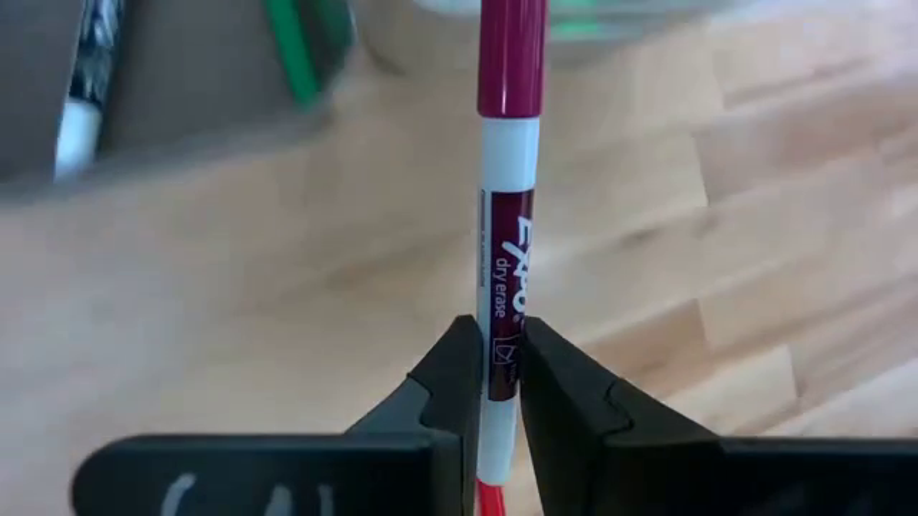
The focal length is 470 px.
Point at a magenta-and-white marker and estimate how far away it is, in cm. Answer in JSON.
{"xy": [514, 162], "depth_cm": 8.1}
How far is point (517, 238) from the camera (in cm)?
8.6
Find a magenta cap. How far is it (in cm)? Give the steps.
Pixel: (511, 50)
Edge pixels: (479, 57), (542, 60)
Size in the image = sqrt((542 - 479)^2 + (60 - 57)^2) = 63 px
True size: about 1.0 cm
Depth = focal length * true size / size in the image = 470 * 1.0 / 63 = 7.5 cm
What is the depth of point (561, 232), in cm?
21.6
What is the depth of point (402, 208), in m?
0.20
